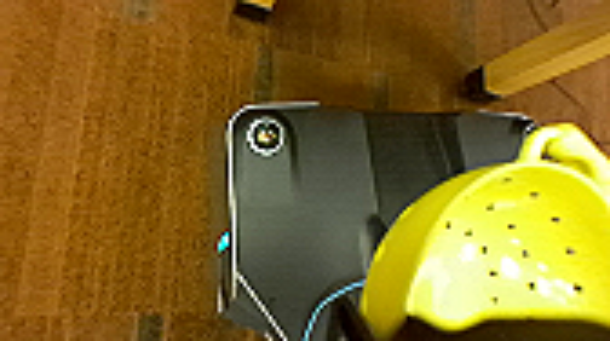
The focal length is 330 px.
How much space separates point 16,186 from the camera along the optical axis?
2.083 ft

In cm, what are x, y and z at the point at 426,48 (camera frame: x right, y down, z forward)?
(36.3, -36.3, 98.0)

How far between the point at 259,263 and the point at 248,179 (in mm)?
119

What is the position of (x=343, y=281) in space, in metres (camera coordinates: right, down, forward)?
(0.056, 0.161, 0.479)

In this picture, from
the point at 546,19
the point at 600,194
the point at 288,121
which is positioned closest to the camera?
the point at 600,194

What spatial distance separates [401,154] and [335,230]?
0.209 meters

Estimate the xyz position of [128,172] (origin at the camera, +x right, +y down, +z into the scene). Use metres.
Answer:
(-0.370, 0.003, 0.694)

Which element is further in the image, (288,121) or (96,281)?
(96,281)

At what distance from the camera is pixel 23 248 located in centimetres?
62.6

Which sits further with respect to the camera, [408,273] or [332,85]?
[332,85]

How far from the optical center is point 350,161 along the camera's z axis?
533mm

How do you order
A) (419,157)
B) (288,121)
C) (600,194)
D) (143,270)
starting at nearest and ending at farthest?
(600,194)
(288,121)
(419,157)
(143,270)

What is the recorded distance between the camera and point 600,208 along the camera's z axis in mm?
131

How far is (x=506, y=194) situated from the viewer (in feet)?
0.466

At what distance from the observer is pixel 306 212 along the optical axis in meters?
0.493

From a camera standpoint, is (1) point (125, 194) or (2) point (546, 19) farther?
(2) point (546, 19)

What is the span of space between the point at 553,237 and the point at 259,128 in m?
0.395

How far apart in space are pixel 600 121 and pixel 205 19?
4.568 feet

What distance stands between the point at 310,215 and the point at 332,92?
46.6 cm

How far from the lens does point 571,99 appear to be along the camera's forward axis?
1162 mm

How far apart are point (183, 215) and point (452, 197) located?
2.189ft

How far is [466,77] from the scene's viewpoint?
998mm

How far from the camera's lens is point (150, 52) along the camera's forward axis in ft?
2.408
